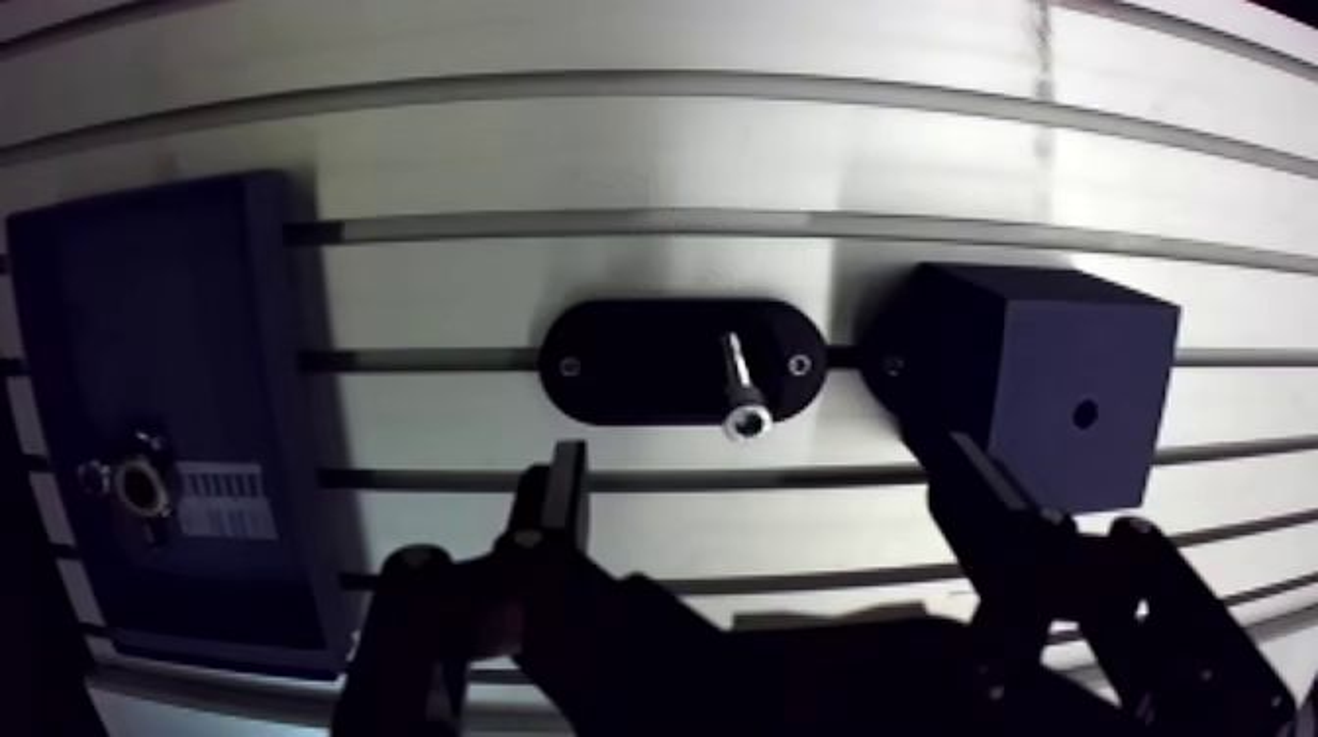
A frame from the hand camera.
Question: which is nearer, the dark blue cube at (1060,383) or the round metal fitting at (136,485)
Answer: The dark blue cube.

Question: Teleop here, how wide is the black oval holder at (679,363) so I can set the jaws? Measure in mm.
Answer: 45 millimeters.

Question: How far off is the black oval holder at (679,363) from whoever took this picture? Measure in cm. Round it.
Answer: 26 centimeters.

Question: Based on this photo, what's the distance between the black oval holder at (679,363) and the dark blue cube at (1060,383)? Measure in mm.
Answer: 130 millimeters.

